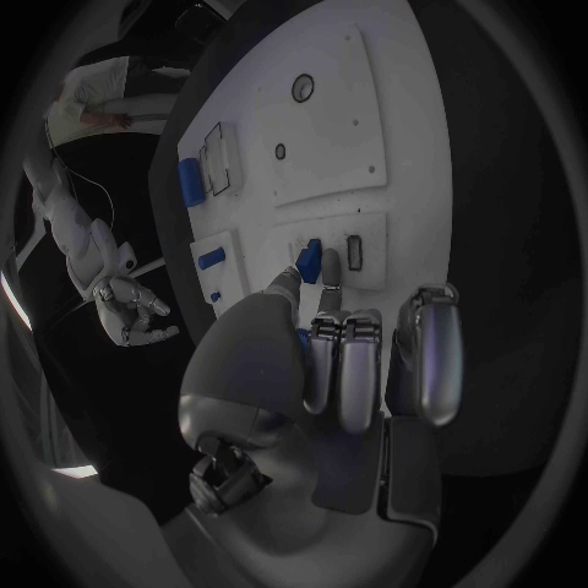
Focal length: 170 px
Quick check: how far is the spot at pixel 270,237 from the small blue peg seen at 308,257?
5.9 cm
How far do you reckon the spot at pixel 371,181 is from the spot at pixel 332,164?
3.2 cm
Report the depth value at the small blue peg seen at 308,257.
13.1 cm
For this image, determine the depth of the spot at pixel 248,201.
17.9 cm
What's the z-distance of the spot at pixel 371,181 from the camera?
10.1 cm
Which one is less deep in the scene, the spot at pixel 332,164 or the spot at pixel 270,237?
The spot at pixel 332,164
